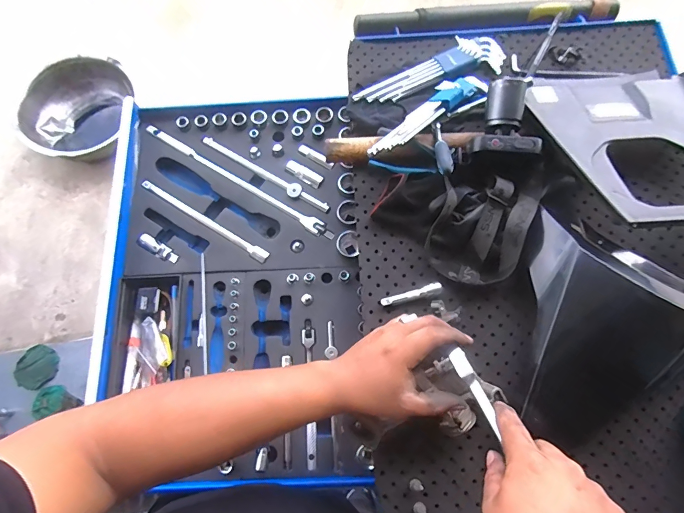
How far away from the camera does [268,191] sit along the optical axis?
2.063 feet

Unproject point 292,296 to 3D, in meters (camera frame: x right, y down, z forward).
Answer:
(-0.075, 0.060, 0.572)

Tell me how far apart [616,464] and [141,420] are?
1.616 ft

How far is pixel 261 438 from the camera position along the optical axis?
361mm

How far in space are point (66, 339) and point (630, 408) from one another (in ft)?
5.59

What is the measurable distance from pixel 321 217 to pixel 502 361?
327 millimetres

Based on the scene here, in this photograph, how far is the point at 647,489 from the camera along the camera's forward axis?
1.364 ft

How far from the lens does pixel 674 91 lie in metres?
0.55

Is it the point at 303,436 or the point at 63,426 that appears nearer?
the point at 63,426

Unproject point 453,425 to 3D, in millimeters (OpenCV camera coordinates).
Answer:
(115, 175, 397)

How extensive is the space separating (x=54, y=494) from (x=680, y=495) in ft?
1.93

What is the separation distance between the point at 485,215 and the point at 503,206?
0.03m

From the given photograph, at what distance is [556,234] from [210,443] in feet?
1.43

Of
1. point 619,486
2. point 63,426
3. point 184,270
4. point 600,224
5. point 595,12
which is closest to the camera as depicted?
point 63,426

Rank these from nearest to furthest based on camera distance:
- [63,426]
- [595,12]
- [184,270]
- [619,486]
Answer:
[63,426], [619,486], [184,270], [595,12]

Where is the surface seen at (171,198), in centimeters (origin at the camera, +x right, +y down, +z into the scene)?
(-28.3, -9.6, 64.1)

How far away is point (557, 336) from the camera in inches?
19.15

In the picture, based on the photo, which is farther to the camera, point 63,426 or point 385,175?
point 385,175

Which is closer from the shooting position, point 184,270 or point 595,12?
point 184,270

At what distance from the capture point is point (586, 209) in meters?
0.52

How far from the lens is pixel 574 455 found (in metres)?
0.43

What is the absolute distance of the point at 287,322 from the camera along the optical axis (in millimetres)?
569

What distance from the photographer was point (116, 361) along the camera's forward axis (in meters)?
0.54
